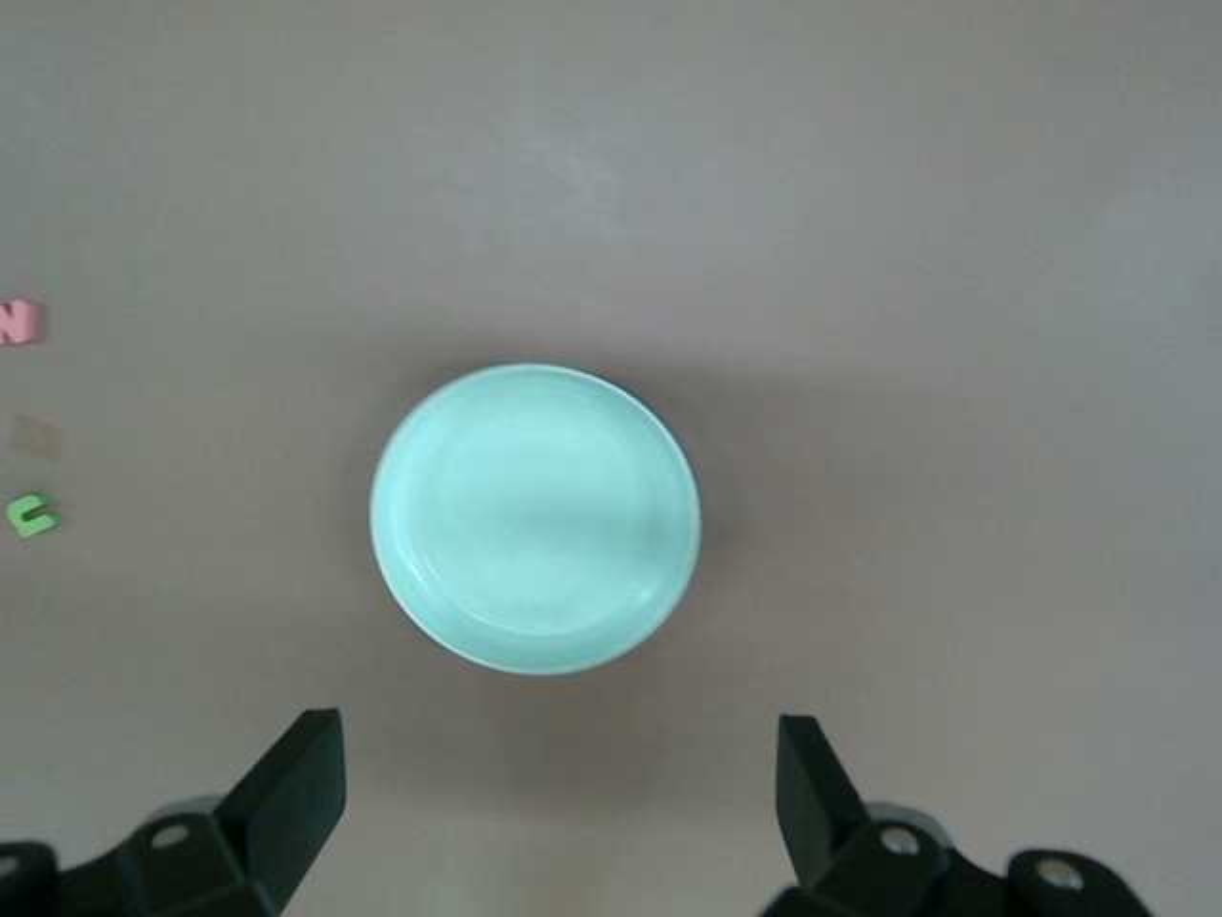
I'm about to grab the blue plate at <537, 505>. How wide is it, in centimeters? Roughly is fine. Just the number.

20

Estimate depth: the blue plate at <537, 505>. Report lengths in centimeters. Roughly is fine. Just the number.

47

